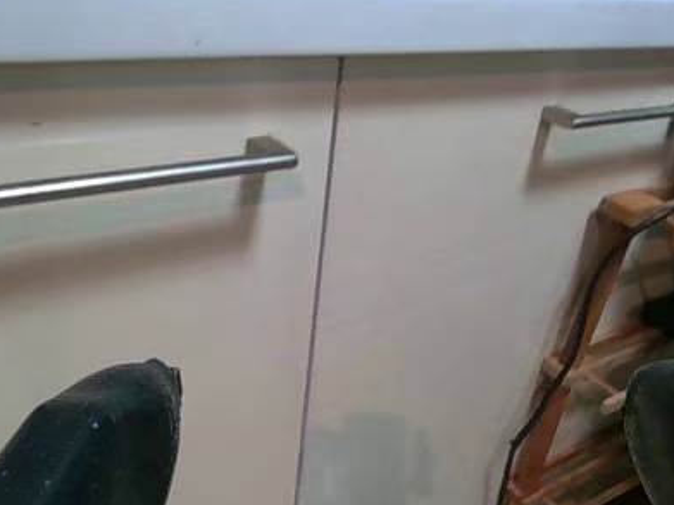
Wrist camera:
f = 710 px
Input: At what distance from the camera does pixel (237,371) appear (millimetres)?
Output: Pixel (237,371) appears at a camera distance of 475mm.
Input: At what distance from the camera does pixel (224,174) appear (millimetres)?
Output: Pixel (224,174) appears at a camera distance of 368mm.
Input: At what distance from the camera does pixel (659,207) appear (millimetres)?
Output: Pixel (659,207) appears at a camera distance of 628mm.
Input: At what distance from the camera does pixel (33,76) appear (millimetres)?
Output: Pixel (33,76) appears at a camera distance of 314mm.
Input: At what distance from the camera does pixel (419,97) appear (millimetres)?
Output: Pixel (419,97) appears at a camera distance of 455mm.
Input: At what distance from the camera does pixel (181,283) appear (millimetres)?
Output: Pixel (181,283) appears at a camera distance of 415mm.
